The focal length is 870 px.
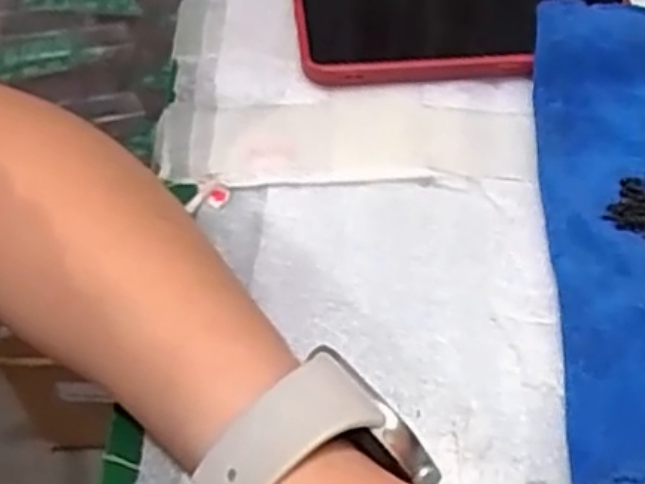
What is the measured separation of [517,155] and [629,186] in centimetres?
4.9

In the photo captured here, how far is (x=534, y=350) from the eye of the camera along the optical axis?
31.2 cm

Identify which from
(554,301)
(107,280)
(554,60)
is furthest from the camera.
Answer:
(554,60)

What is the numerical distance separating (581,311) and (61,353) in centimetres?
17.8

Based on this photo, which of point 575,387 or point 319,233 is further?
point 319,233

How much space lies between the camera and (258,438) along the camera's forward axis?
208mm

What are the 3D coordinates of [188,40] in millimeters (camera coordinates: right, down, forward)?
(-62, -95, 430)

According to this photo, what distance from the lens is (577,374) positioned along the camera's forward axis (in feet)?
0.97

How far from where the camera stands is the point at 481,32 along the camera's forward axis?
43.1 centimetres

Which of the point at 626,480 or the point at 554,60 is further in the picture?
the point at 554,60

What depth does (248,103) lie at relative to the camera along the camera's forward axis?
40.2 centimetres

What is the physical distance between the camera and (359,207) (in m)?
0.36

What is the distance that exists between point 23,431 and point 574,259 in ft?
3.56

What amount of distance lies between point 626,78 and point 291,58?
154 mm

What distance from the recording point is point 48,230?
0.29 meters

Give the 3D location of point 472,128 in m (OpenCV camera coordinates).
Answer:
(0.067, -0.050, 0.382)

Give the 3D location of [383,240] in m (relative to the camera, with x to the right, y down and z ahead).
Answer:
(0.025, -0.001, 0.347)

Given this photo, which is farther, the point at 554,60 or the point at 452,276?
the point at 554,60

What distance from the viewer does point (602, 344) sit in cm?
30.2

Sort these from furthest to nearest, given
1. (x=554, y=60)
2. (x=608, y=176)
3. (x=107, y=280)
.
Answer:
(x=554, y=60)
(x=608, y=176)
(x=107, y=280)

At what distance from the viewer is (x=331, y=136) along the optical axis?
380 mm

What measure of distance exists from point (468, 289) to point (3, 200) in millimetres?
162
